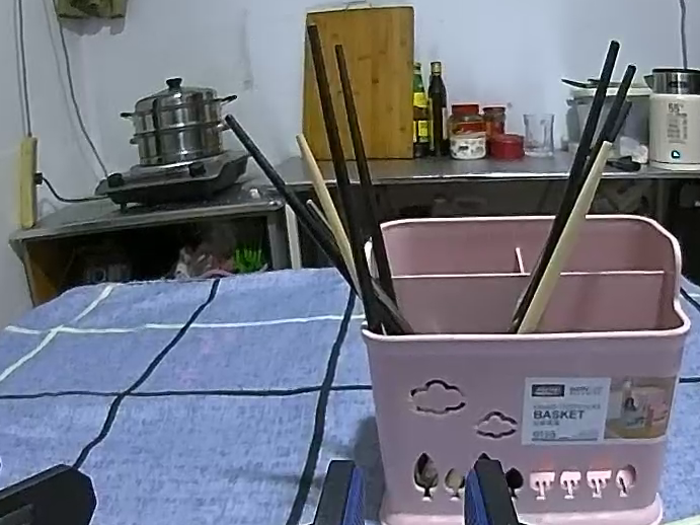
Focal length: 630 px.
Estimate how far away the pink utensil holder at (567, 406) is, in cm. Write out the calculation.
True span ≈ 13.5 cm
Edges: (372, 380), (677, 375)
Apparent span = sqrt((677 - 372)^2 + (380 - 375)^2) = 305 px
Distance from the camera = focal length * true span / apparent span = 630 * 13.5 / 305 = 27.9 cm
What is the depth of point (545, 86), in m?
1.65
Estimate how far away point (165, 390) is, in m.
0.46
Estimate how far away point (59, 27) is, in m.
1.46
